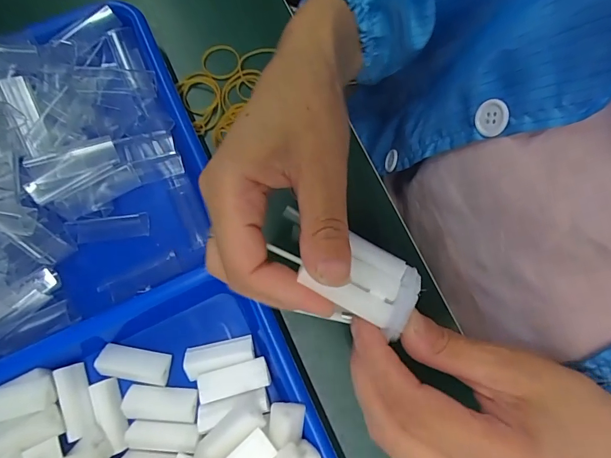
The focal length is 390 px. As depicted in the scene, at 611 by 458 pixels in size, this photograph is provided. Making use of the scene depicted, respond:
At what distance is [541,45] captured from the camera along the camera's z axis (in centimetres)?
18.2

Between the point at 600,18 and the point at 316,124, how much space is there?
0.13 m

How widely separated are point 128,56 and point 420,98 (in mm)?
245

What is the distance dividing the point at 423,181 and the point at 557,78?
13.0cm

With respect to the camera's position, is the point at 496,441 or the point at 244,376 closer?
the point at 496,441

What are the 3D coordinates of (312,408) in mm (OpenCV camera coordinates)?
(5, 112, 249)

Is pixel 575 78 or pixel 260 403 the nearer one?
pixel 575 78

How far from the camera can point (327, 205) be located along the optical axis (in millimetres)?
164

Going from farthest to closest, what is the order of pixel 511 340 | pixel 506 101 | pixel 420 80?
pixel 420 80, pixel 511 340, pixel 506 101

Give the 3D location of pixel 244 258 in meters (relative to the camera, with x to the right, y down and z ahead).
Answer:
(-0.025, 0.012, 0.165)

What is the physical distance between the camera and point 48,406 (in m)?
0.25

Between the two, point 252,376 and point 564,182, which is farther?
point 252,376

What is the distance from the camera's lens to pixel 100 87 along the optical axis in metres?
0.30

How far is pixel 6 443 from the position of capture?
239mm

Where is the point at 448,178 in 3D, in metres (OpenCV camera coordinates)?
(0.097, -0.035, 0.264)

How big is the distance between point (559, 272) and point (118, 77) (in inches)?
12.91

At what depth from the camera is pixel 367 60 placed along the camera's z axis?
0.24 meters

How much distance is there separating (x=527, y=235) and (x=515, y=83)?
8.3 centimetres

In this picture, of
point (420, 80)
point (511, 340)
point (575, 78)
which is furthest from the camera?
point (420, 80)

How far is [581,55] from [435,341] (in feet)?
0.47

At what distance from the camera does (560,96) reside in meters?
0.18

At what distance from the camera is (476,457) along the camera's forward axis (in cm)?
15.0

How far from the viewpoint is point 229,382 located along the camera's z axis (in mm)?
261
